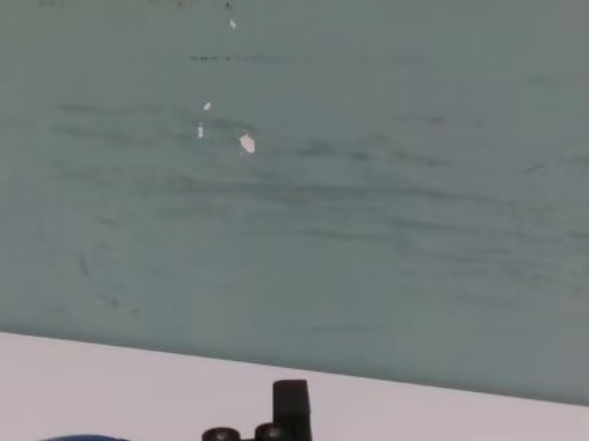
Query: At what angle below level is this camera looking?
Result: 16 degrees
